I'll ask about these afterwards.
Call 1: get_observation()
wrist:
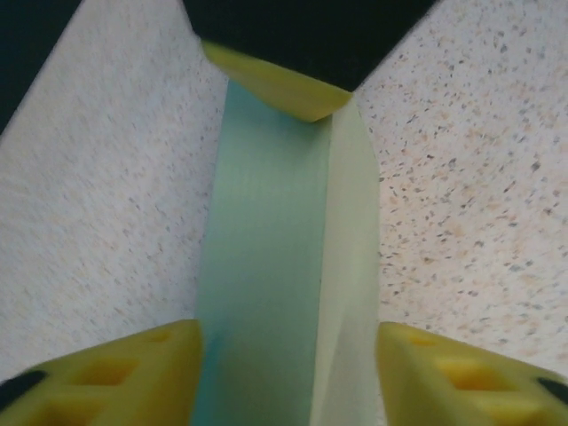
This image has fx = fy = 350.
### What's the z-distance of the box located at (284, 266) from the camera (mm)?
about 94 mm

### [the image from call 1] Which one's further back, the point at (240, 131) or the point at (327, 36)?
the point at (240, 131)

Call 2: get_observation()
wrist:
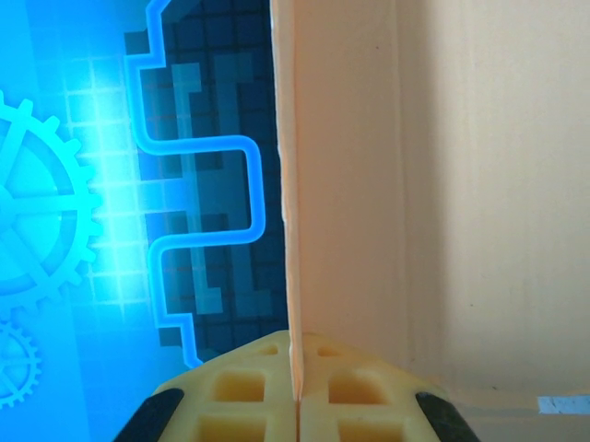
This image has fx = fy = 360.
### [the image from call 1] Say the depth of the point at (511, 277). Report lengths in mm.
about 157 mm

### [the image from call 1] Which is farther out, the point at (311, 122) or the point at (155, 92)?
the point at (155, 92)

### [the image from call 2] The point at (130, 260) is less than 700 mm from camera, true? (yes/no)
yes

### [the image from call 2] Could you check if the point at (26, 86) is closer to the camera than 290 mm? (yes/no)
no

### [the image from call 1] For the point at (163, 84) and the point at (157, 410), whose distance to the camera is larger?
the point at (163, 84)

